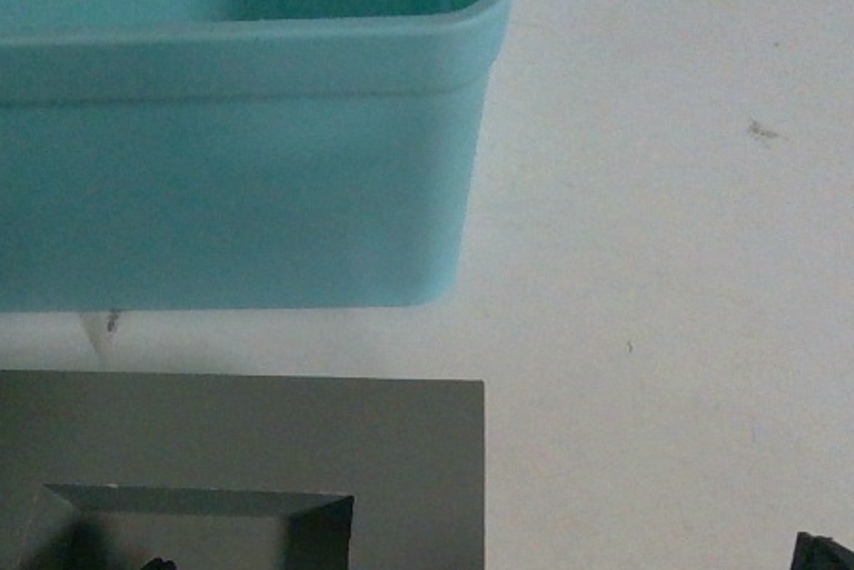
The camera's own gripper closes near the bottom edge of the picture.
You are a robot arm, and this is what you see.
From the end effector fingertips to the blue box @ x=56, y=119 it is 4.5 inches.
